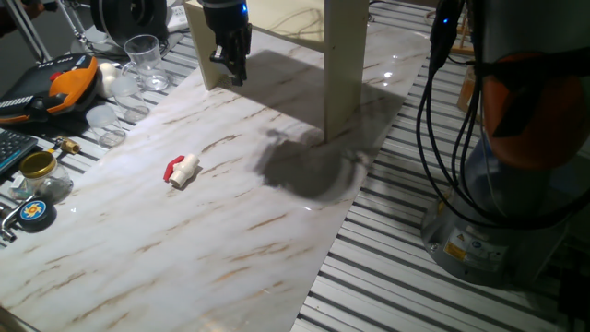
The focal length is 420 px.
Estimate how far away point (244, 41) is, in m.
0.80
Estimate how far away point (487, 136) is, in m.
0.53
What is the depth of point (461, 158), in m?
0.72
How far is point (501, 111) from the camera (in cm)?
50.0
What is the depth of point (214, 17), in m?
0.71
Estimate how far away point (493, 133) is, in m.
0.52
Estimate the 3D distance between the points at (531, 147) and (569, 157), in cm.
4.5
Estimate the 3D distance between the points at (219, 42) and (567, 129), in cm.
54.3
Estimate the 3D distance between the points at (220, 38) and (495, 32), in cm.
44.5
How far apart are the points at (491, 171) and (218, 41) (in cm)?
49.0
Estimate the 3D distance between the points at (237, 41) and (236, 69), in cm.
5.5
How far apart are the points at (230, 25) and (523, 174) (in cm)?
50.3
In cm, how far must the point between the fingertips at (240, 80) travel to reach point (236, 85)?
2.8
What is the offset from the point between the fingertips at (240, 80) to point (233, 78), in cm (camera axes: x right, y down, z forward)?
-0.8, 0.3, -3.5
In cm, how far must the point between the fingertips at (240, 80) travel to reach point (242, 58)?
4.6
